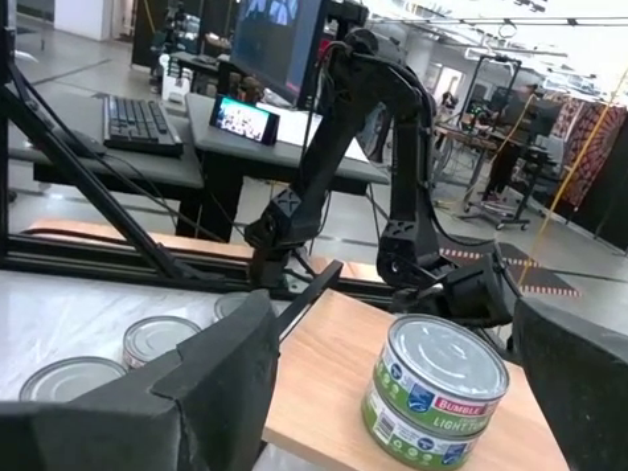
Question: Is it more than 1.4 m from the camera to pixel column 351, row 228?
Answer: Yep.

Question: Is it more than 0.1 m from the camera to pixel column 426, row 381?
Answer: Yep.

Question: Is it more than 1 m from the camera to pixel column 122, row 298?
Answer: Nope.

